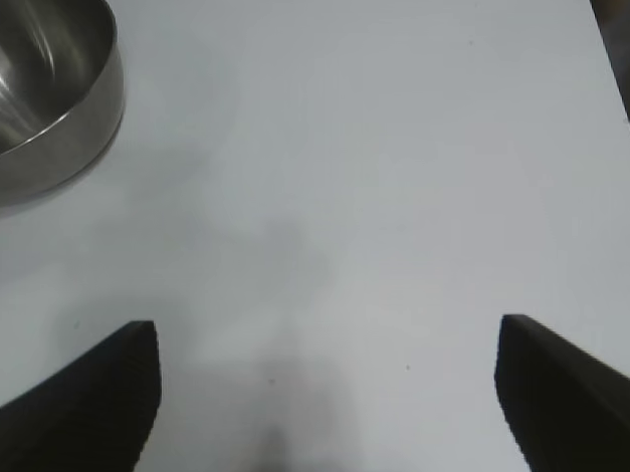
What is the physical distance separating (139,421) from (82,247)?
0.28 metres

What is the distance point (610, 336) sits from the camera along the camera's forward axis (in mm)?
326

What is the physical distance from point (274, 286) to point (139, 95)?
0.22 m

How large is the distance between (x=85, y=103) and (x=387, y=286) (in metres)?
0.23

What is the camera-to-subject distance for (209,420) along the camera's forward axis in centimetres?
30.0

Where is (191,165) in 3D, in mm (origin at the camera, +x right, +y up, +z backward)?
(-95, 55, -397)

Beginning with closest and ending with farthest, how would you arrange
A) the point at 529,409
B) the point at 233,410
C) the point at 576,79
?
the point at 529,409 → the point at 233,410 → the point at 576,79

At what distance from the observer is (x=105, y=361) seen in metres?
0.10

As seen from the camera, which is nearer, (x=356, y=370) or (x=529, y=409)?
(x=529, y=409)

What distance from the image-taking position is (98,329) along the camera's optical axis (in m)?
0.33

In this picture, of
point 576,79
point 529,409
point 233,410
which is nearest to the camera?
point 529,409

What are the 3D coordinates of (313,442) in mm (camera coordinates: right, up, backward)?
(-1, -116, -294)

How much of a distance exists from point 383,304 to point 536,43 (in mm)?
303

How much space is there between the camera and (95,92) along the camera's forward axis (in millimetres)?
334

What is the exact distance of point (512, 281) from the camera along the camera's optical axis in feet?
1.13

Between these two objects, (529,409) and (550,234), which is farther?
(550,234)

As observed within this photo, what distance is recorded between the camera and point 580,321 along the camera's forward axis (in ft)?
1.08

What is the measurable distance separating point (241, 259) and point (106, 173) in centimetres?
13.2

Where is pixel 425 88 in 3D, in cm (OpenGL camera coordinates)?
(9.5, 12.6, -43.9)

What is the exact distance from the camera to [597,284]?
344 millimetres

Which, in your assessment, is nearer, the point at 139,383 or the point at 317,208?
the point at 139,383

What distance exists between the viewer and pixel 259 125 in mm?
419

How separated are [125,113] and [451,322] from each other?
0.30 metres
